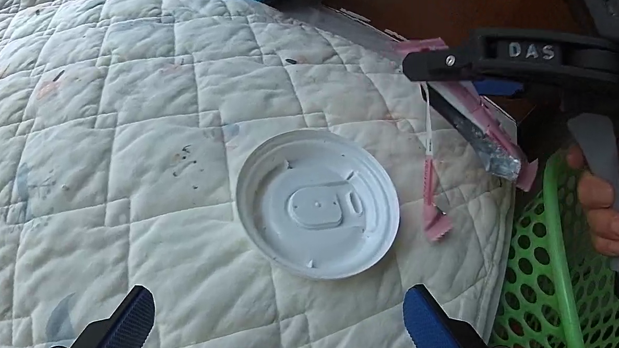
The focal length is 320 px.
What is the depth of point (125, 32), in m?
0.262
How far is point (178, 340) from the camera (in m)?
0.145
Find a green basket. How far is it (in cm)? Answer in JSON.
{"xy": [542, 310], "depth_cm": 16.1}
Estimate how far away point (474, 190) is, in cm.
22.4
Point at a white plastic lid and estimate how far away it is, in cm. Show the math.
Position in the image: (316, 201)
Edges: (246, 159), (388, 249)
Apparent span = sqrt((388 - 246)^2 + (249 - 159)^2) = 168 px
Actual span ≈ 9.6 cm
Depth = focal length * actual span / apparent span = 320 * 9.6 / 168 = 18.3 cm
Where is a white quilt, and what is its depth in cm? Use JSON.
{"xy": [61, 152], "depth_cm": 18.6}
